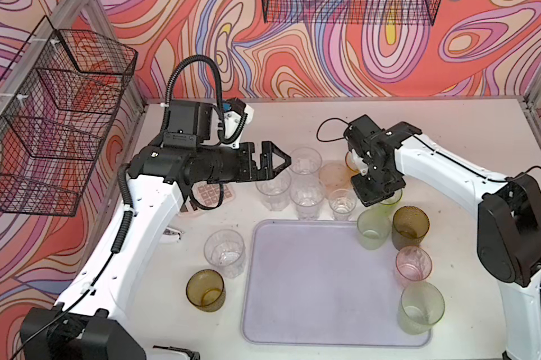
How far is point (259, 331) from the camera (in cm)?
82.4
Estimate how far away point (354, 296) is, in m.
0.879
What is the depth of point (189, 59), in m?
0.615
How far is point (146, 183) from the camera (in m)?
0.525
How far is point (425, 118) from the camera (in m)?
1.193
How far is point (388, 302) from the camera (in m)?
0.859
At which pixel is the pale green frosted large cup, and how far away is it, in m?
(421, 305), 0.837 m
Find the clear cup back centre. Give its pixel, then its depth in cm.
(305, 161), 104.8 cm
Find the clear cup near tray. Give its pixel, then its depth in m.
(225, 249), 0.916 m
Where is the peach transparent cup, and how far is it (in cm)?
(333, 175), 100.6 cm
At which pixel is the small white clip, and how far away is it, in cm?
(172, 236), 93.6 cm
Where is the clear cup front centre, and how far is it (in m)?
(307, 193), 1.005 m
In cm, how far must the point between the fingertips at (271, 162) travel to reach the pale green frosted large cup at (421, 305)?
42.2
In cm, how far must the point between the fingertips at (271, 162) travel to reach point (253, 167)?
10.1
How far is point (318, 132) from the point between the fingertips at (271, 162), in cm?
11.2
